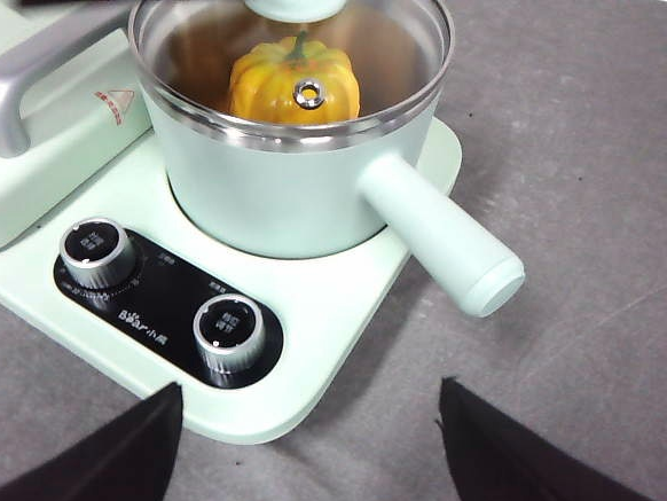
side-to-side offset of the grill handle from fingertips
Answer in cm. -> Left: 14.8 centimetres
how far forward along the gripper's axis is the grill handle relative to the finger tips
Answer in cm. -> 17.5 centimetres
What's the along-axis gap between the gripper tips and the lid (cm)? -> 23.3 centimetres
